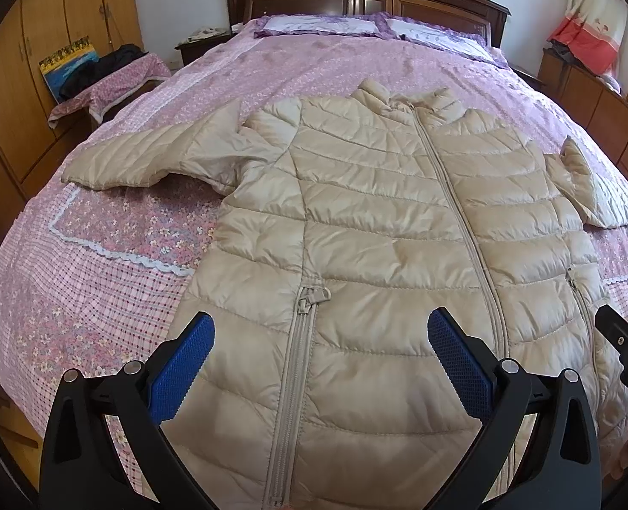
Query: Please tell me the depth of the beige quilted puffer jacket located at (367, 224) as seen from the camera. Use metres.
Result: It's roughly 0.201 m from the lens.
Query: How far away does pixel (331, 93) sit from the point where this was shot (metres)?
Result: About 0.418 m from the camera.
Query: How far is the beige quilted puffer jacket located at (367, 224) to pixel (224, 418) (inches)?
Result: Approximately 6.7 in.
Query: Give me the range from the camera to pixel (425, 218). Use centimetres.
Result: 20.5 cm, roughly.
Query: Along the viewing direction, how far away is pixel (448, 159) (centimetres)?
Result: That's 26.3 cm.
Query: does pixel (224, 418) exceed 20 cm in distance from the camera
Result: No
